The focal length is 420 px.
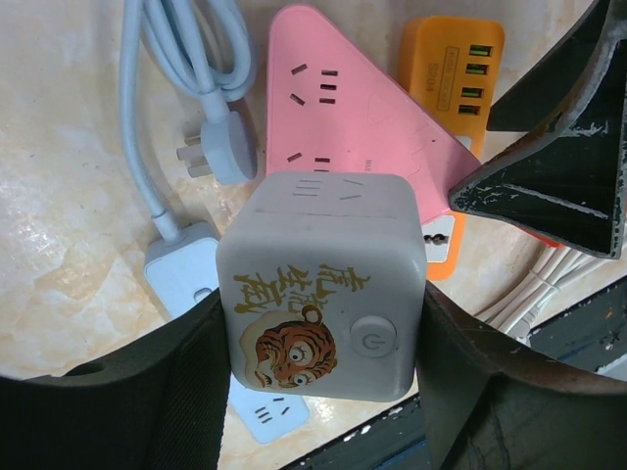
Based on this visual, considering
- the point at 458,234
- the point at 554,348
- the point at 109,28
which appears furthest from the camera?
the point at 554,348

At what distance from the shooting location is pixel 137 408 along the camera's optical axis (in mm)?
68

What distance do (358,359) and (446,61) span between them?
0.178 meters

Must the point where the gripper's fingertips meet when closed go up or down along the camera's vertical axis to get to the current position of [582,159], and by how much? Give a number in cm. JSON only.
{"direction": "up", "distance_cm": 5.0}

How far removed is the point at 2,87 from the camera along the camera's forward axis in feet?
0.645

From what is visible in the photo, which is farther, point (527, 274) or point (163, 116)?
point (527, 274)

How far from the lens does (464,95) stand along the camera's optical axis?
23.3 centimetres

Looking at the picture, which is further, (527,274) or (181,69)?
(527,274)

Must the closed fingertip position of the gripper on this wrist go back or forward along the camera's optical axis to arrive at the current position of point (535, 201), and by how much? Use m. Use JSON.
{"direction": "forward", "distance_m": 0.042}

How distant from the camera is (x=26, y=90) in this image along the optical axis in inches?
7.88

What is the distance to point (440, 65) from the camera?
0.742 feet

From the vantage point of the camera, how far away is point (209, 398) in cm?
10.9

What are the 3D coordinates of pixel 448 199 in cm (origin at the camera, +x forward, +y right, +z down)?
(22.2, 7.2, -1.9)

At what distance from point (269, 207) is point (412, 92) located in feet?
0.473

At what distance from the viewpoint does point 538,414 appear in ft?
0.195

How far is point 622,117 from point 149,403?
0.517ft

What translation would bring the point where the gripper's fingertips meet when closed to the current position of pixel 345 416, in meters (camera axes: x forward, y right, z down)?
(0.222, 0.023, 0.141)

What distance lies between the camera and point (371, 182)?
0.142 m

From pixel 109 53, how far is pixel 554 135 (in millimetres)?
202

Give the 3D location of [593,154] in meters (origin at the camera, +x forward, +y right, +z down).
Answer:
(0.159, 0.108, -0.031)

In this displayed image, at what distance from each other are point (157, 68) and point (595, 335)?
0.487 m

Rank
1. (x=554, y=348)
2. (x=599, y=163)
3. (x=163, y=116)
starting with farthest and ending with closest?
(x=554, y=348), (x=163, y=116), (x=599, y=163)

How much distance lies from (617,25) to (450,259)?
17.2cm

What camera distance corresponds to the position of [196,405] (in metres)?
0.098

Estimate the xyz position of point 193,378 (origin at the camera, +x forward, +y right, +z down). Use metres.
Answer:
(0.095, -0.027, 0.032)

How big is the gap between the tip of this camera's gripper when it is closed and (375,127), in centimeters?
9.9

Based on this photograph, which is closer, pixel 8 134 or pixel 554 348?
pixel 8 134
